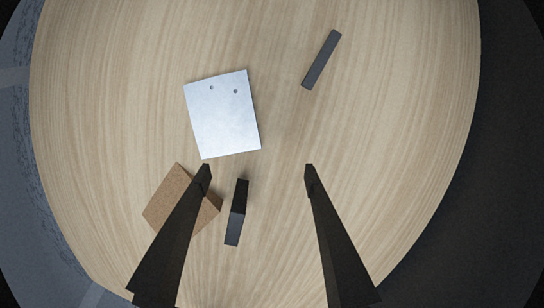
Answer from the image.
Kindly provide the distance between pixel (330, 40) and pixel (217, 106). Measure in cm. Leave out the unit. 14.3
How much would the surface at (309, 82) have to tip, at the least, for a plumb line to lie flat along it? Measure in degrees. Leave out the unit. 90
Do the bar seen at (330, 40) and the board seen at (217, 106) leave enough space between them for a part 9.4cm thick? No.
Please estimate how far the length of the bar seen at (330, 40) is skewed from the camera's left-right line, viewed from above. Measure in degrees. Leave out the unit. 62
